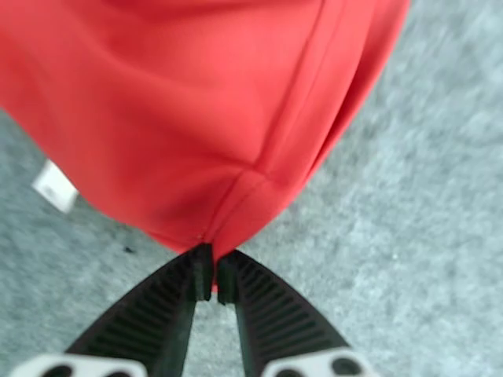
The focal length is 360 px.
**Question:** How wide must the gripper open to fit around the tag at (53, 187)? In mm, please. Roughly is fine.
**Answer:** 17

**Question:** Estimate how far from the lens the tag at (53, 187) is. In mm, please. Roughly is fine.
**Answer:** 134

